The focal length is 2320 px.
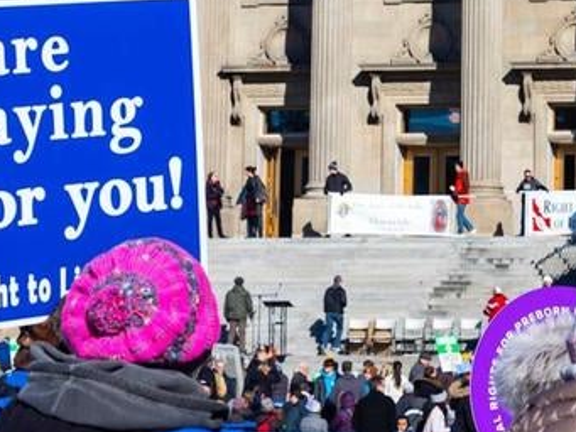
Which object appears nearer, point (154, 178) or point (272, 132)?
point (154, 178)

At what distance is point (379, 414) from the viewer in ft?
85.8

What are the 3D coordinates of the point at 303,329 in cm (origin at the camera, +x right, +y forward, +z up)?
(29, 4493, -220)

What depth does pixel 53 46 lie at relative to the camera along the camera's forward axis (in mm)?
8377

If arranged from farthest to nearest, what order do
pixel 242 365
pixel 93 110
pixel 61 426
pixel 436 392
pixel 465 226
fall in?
pixel 465 226 > pixel 242 365 > pixel 436 392 > pixel 93 110 > pixel 61 426

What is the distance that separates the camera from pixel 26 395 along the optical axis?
5.49 m

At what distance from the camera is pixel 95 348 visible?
5.53 m

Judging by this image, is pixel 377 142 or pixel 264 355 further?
pixel 377 142

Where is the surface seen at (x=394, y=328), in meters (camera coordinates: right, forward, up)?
(2.02, 44.11, -2.13)

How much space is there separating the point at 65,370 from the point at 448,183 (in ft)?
166

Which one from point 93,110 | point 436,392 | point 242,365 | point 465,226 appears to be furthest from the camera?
point 465,226

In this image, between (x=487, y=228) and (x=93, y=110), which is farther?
(x=487, y=228)

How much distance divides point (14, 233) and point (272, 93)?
48828 millimetres

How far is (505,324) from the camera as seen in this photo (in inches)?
338

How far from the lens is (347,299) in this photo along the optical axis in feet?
149

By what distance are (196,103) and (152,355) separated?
2.79 meters

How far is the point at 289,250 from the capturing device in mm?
48615

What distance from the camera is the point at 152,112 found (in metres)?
8.32

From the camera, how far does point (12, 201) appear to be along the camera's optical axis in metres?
8.30

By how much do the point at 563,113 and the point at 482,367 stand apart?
154 ft

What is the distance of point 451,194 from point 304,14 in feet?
26.5

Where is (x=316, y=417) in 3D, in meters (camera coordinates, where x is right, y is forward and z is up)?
(0.35, 28.23, -2.45)

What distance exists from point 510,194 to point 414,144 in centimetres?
340
